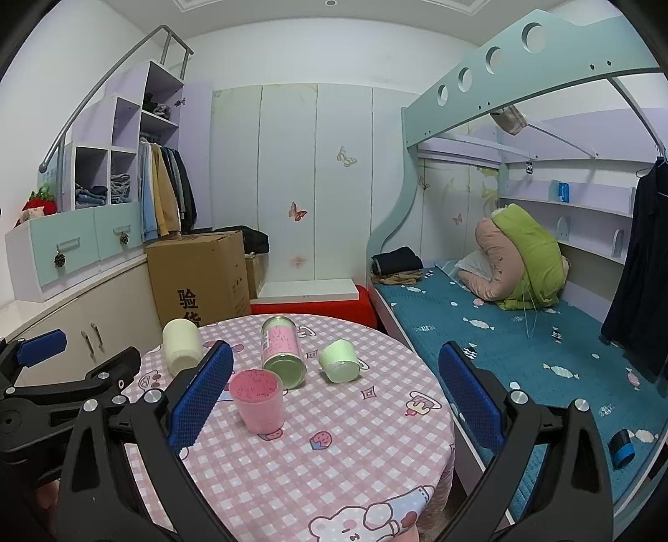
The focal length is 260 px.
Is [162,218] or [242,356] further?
[162,218]

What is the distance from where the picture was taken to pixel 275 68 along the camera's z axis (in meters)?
1.427

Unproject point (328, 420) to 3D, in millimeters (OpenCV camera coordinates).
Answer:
(-8, 200, 306)

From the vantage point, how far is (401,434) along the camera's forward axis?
27.4 cm

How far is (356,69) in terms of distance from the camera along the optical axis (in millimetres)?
1486

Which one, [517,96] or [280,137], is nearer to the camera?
[517,96]

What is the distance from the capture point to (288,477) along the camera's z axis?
215 millimetres

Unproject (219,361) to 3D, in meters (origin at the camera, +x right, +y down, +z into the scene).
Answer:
(-0.048, 0.038, 0.097)

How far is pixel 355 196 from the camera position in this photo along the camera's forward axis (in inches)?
68.98

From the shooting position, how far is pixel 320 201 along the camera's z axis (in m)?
1.742

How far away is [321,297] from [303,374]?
1235mm

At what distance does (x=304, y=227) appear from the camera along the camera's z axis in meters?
1.783

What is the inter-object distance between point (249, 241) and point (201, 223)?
0.452 m

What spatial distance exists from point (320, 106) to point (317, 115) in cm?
7.0

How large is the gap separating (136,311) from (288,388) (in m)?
1.043

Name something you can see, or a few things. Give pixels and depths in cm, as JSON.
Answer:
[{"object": "small green cup", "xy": [339, 361], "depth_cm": 36.9}, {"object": "cream cup", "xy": [180, 346], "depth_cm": 35.7}, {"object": "pink cup", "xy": [258, 400], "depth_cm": 26.1}, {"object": "table", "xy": [334, 467], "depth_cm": 23.0}, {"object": "pink-labelled can", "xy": [282, 352], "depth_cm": 35.8}]

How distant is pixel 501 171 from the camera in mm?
1728

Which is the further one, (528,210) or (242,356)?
(528,210)
